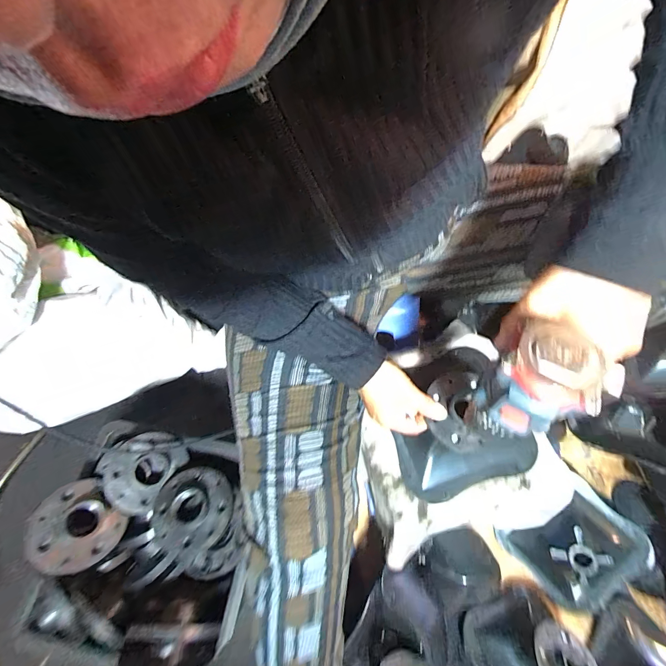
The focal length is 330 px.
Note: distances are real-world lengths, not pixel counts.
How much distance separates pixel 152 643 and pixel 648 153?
0.61m

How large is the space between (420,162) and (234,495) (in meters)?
0.44

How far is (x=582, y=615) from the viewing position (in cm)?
57.7

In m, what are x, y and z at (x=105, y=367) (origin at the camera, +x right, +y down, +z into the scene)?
(-0.414, 0.063, 0.609)

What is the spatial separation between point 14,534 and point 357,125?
106.9 centimetres

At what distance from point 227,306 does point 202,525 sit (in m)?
0.27

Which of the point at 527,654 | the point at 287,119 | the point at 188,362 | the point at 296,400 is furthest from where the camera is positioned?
the point at 188,362

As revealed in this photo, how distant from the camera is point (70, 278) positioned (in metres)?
0.64

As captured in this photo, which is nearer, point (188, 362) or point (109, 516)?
point (109, 516)

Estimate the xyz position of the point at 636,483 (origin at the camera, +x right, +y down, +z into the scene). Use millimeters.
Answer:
(588, 291, 646)

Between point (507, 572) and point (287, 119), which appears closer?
point (287, 119)

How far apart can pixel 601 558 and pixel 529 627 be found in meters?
0.16

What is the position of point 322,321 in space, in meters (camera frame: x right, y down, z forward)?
(-0.012, -0.013, 0.378)

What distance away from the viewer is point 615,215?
0.21 m

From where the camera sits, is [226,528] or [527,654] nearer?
[226,528]

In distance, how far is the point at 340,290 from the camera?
415mm

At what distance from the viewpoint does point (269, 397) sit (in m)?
0.38

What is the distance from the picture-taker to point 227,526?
1.391 feet

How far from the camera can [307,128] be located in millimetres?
169

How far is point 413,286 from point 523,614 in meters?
0.56

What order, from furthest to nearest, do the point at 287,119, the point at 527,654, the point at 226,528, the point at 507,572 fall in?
the point at 507,572
the point at 527,654
the point at 226,528
the point at 287,119

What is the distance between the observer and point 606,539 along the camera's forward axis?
1.772 feet

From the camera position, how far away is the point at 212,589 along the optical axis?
41.5 centimetres
